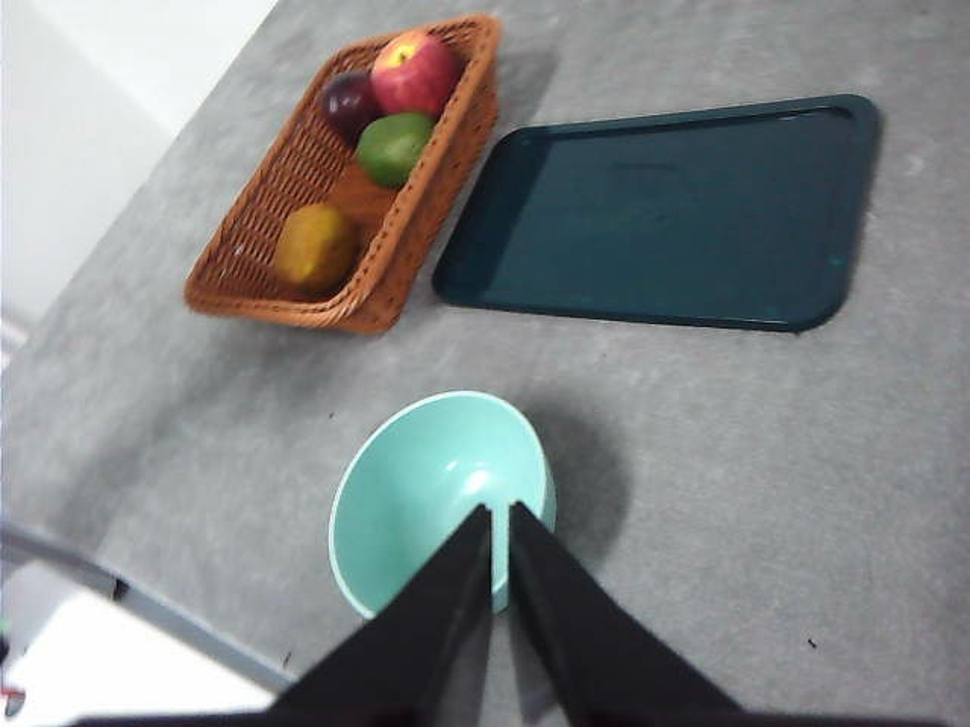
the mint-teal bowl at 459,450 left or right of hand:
left
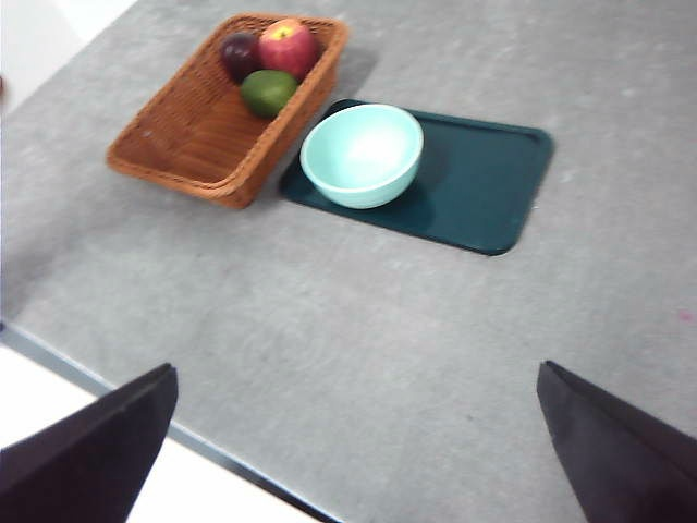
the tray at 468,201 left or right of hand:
right
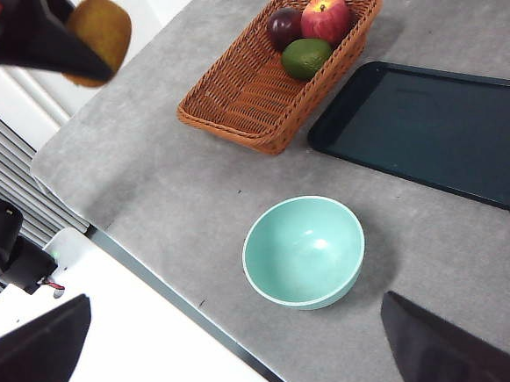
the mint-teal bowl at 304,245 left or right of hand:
right
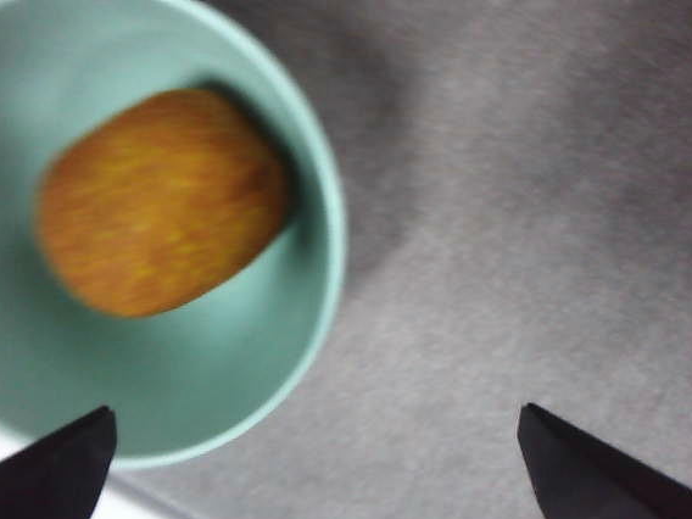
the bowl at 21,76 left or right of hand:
left
